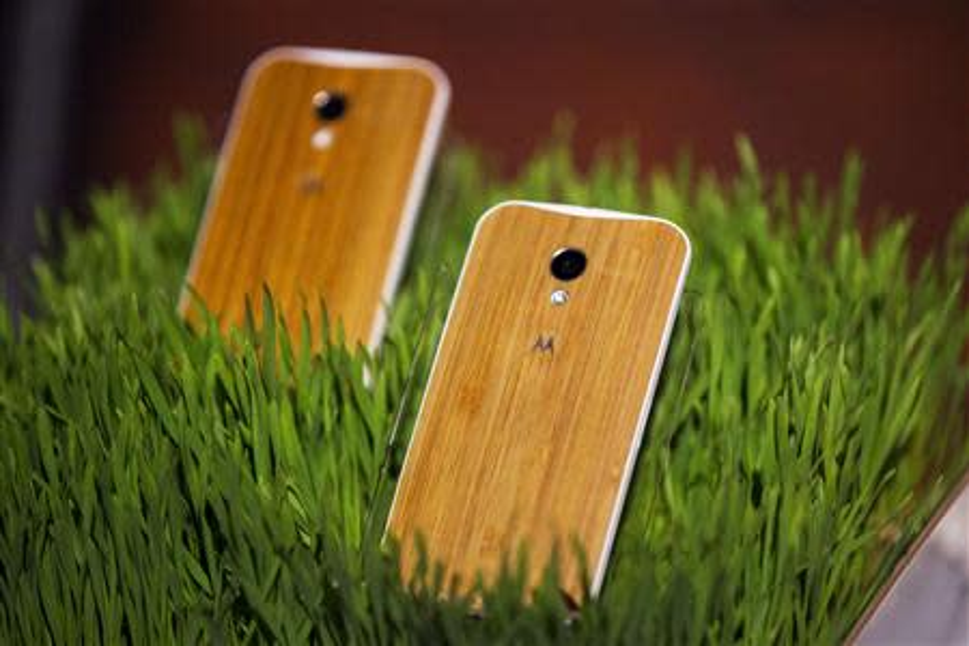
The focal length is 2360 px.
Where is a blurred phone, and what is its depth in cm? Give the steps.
Pixel: (317, 190)
Endpoints: (257, 319), (382, 54)
Apparent size = sqrt((382 - 257)**2 + (319 - 54)**2) = 293 px
Actual size ~ 10.1 cm
Distance from the camera = focal length * actual size / apparent size = 2360 * 10.1 / 293 = 81.4 cm
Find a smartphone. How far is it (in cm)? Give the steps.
Pixel: (541, 392)
Endpoints: (468, 591), (606, 212)
Apparent size = sqrt((606 - 468)**2 + (591 - 212)**2) = 403 px
Actual size ~ 11.0 cm
Distance from the camera = focal length * actual size / apparent size = 2360 * 11.0 / 403 = 64.4 cm
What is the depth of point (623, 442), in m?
0.626
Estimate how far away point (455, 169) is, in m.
0.973
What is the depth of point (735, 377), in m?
0.714
